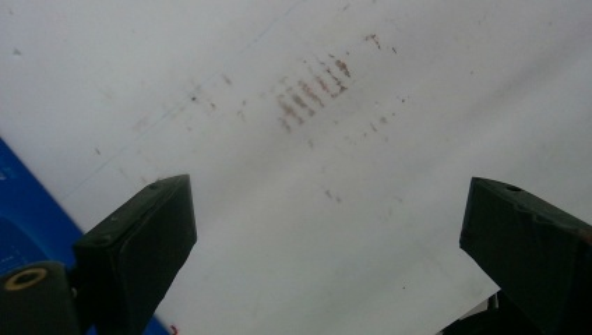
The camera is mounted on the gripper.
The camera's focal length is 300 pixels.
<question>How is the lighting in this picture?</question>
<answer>Rather dim, with soft shadows</answer>
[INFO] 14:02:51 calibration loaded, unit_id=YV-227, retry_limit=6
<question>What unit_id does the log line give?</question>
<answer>The log line gives the unit_id as YV-227.</answer>
<question>how far away is the point at (28, 215) from the camera in this shot
Use a full sentence.</question>
<answer>The point at (28, 215) has a depth from the camera of 22.7 cm.</answer>
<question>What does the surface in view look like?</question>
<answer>Whitish, with dark scuff marks</answer>
<question>Tell me if the spot at pixel (104, 150) is beyond 10 cm from the camera.</question>
<answer>yes</answer>
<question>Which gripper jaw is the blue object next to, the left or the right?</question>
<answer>The left jaw</answer>
